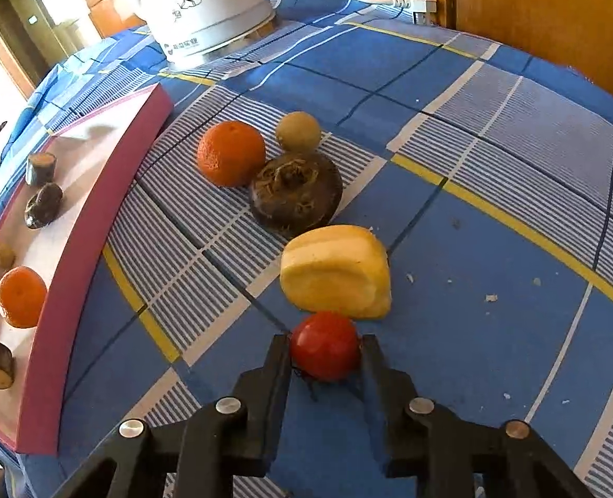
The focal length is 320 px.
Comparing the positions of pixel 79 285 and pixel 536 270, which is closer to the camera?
pixel 536 270

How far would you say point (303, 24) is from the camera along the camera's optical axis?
31.6cm

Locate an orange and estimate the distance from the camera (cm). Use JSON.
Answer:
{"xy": [230, 151], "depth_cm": 16.1}

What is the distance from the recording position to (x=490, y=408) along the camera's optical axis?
3.93 inches

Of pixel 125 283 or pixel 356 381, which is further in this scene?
pixel 125 283

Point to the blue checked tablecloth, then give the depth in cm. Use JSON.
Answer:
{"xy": [514, 185], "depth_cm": 14.6}

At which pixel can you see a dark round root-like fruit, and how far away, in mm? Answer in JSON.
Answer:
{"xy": [294, 192], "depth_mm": 144}

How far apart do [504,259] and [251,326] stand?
120mm

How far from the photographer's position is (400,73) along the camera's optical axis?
0.705ft

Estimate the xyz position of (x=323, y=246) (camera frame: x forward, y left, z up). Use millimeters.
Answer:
(124, -6, 1)

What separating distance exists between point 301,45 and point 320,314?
0.892 ft

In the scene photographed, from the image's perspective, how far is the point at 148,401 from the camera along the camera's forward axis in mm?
128

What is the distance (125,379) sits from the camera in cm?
13.5

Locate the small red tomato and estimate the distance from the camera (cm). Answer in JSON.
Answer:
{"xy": [325, 345], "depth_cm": 10.9}

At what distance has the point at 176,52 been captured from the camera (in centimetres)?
30.3

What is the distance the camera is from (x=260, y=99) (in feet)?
0.743

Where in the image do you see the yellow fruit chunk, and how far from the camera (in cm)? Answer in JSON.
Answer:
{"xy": [337, 271], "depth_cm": 12.0}

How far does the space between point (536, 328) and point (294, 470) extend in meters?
0.117

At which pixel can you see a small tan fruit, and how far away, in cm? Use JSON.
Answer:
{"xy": [297, 131], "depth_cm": 17.4}

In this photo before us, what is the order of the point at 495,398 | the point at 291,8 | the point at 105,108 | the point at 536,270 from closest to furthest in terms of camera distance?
the point at 495,398, the point at 536,270, the point at 105,108, the point at 291,8

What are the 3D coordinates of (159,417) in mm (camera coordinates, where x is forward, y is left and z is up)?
(123, 69, -77)

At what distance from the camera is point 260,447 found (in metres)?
0.066

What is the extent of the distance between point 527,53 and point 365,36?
6.26 inches
